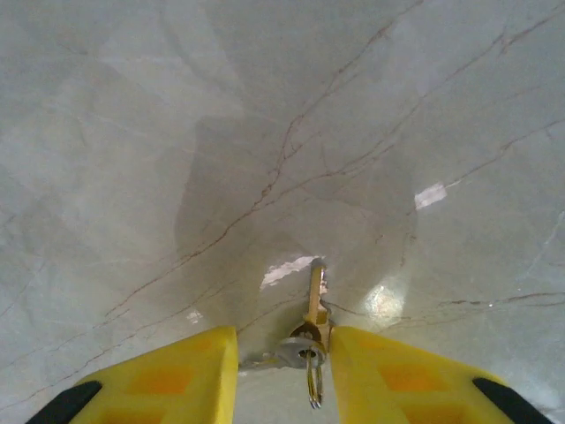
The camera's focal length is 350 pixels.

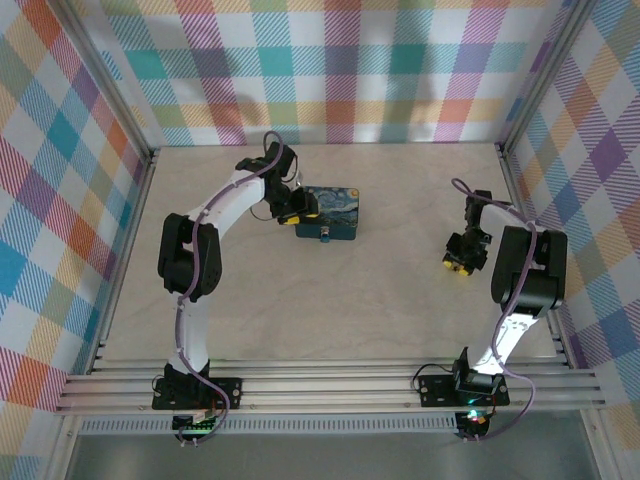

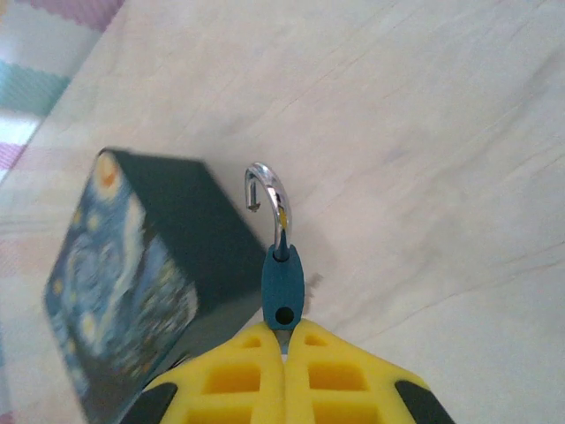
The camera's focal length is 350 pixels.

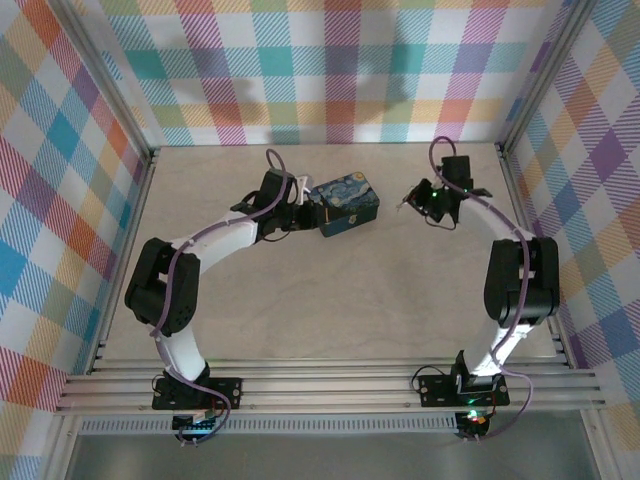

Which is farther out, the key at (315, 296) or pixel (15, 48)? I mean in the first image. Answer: the key at (315, 296)
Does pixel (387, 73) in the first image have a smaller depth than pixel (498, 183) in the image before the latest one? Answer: yes
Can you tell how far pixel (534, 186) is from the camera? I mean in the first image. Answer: approx. 7 centimeters
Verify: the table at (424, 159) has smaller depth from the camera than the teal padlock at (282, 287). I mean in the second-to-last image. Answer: no
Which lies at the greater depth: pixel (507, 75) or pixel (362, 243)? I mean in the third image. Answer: pixel (362, 243)
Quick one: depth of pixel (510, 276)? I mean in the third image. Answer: approx. 15 centimeters
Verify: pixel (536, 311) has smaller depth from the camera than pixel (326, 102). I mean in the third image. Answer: yes
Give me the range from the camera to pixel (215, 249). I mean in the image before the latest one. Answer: approx. 20 centimeters
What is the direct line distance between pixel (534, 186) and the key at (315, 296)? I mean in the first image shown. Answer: approx. 5 centimeters
